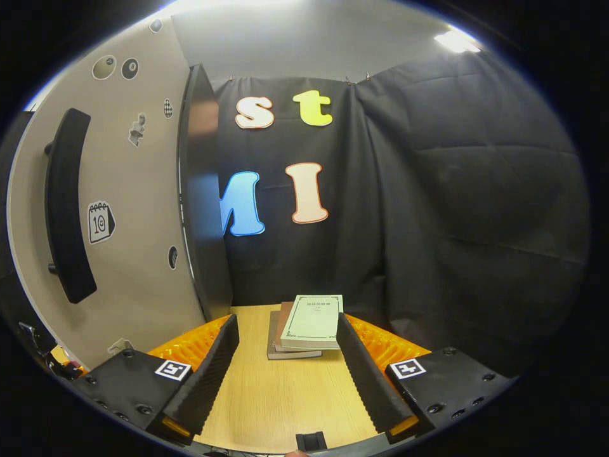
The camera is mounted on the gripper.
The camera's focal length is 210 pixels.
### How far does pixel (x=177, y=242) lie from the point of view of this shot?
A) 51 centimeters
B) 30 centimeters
B) 30 centimeters

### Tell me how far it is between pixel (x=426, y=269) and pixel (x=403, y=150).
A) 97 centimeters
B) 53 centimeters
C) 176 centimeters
B) 53 centimeters

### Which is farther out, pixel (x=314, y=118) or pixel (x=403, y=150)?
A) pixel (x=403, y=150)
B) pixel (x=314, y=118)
B) pixel (x=314, y=118)

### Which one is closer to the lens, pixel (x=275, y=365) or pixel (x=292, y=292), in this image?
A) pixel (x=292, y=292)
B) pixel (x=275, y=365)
B) pixel (x=275, y=365)

